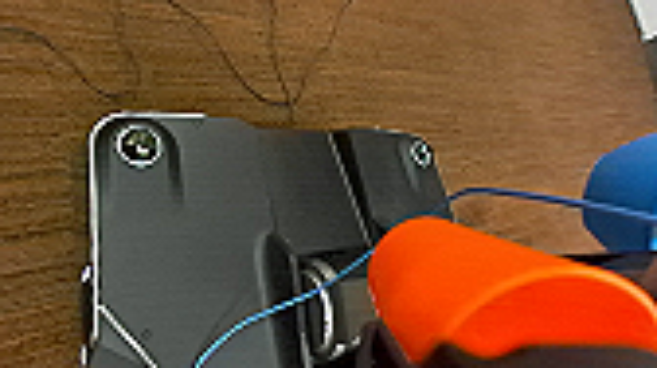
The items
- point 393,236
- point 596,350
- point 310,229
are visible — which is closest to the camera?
point 596,350

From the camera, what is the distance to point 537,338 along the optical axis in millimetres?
142

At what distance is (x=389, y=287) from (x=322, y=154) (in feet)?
1.797

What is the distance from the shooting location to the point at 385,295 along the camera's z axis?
0.504 ft

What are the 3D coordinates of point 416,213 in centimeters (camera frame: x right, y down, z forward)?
(17.3, 5.7, 69.7)

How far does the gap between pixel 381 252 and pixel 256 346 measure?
1.088 ft

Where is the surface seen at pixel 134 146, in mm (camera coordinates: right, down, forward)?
(-252, -49, 461)

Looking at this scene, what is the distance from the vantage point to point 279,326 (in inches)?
18.00

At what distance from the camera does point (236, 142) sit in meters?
0.543

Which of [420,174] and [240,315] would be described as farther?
[420,174]

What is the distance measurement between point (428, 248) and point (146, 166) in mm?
424

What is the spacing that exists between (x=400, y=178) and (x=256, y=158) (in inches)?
12.19

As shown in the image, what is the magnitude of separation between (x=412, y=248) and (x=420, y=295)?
3.4 cm

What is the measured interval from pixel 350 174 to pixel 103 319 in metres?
0.442

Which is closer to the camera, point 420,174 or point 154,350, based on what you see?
point 154,350

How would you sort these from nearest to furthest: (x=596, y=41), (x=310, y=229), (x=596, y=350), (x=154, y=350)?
(x=596, y=350) < (x=154, y=350) < (x=310, y=229) < (x=596, y=41)

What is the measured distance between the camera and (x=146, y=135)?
1.544 ft

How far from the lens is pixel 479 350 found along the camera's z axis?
0.135 meters

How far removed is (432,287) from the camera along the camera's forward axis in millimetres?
130

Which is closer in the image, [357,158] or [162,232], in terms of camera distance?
[162,232]

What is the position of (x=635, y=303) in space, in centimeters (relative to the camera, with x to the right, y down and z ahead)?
(9.9, 3.9, 11.5)

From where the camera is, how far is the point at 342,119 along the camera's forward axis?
82.1 centimetres

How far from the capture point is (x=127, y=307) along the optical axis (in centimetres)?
40.1
